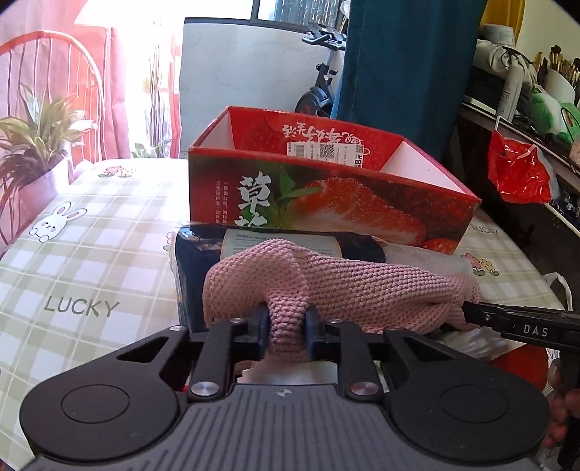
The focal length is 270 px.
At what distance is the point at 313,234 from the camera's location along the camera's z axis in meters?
0.223

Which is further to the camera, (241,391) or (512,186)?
(512,186)

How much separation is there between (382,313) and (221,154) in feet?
0.559

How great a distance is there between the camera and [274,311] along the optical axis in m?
0.133

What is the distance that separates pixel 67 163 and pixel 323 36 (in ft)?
4.247

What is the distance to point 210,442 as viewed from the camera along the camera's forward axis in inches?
1.63

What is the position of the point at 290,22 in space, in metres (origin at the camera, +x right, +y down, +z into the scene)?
(0.038, -1.734, 1.585)

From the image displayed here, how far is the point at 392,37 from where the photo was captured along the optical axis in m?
0.381

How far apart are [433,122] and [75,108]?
73.3 centimetres

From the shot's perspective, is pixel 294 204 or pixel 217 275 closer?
pixel 217 275

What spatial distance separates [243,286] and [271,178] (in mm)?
116

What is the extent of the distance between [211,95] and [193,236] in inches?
74.60

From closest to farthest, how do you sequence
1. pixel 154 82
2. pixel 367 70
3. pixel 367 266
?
pixel 367 266 < pixel 367 70 < pixel 154 82

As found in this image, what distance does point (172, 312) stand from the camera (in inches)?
9.13

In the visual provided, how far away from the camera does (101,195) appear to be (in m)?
0.364

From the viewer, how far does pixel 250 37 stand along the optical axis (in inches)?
59.09

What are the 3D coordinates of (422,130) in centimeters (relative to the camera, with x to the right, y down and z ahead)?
(30.0, -25.0, 50.1)

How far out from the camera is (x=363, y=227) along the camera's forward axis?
10.06 inches

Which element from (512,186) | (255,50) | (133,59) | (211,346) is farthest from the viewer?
(255,50)

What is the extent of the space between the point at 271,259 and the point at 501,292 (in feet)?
1.291

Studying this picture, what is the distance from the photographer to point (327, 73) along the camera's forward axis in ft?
4.928

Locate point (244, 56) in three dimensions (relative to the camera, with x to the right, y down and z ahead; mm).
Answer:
(-289, -1344, 1584)

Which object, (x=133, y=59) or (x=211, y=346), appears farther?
(x=133, y=59)
